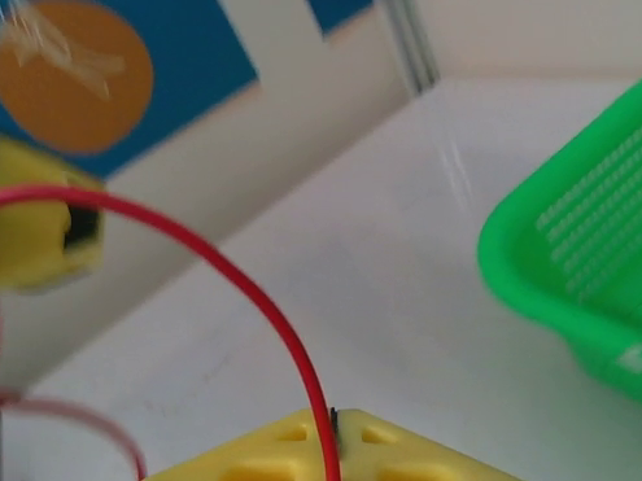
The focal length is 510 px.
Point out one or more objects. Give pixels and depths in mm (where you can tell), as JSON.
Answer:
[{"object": "green basket", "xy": [592, 254], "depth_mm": 307}, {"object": "red wire", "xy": [173, 224]}]

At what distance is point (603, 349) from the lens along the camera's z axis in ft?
0.64

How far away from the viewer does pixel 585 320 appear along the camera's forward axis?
0.20 metres

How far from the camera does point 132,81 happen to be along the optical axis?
0.59 meters

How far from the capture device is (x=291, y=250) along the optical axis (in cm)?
55.0

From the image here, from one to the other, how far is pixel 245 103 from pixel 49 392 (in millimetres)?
408

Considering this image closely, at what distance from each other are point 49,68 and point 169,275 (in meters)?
0.28

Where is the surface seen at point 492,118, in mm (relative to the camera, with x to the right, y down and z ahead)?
(197, -140, 585)

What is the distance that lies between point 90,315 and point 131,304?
50mm

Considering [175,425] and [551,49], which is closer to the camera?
[175,425]

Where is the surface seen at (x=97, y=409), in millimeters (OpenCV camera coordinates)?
(-209, 158, 475)

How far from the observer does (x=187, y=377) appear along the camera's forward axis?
0.45 meters

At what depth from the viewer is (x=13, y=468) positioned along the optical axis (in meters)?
0.46

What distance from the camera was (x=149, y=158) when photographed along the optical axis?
2.030 feet

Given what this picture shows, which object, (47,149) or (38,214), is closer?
(38,214)

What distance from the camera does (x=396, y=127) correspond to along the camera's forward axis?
684mm

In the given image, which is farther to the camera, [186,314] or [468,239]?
[186,314]

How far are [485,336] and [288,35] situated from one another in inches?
19.24
